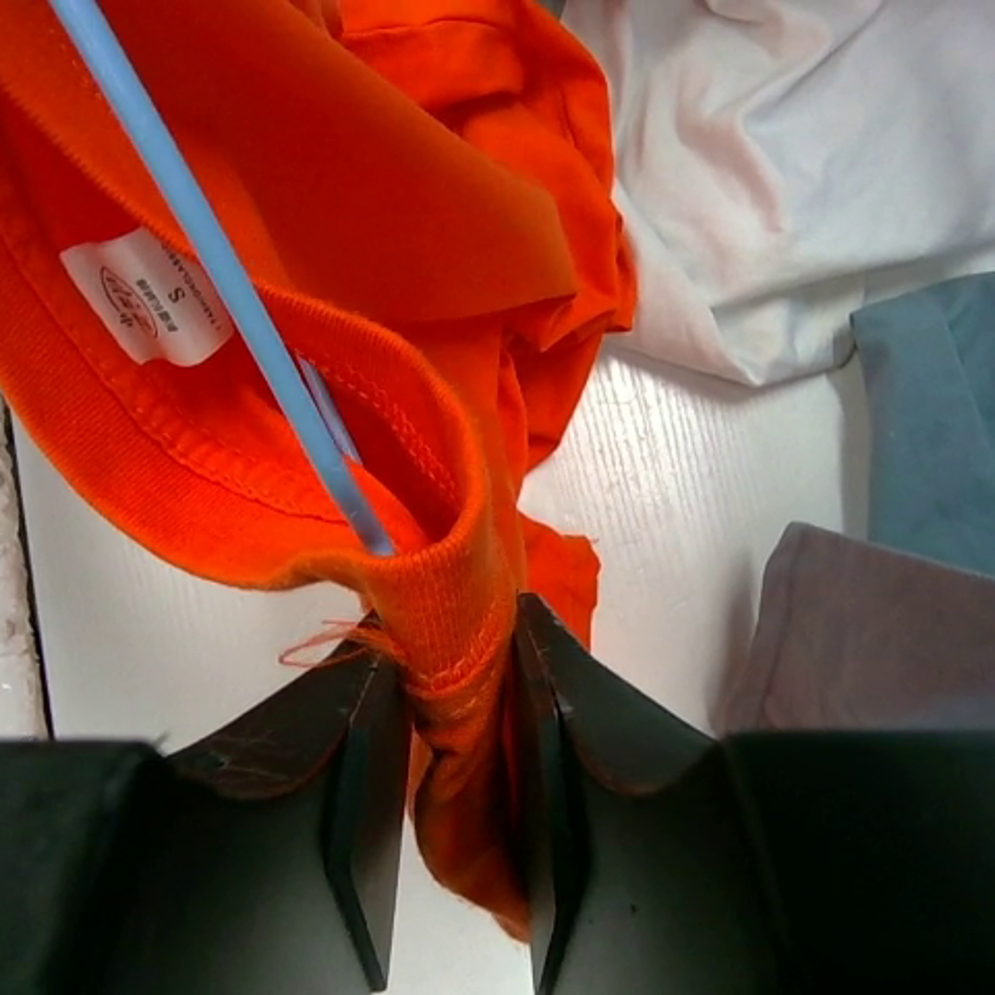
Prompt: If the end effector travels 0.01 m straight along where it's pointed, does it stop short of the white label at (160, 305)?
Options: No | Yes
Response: Yes

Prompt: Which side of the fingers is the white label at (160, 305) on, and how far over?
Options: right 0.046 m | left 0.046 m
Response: left 0.046 m

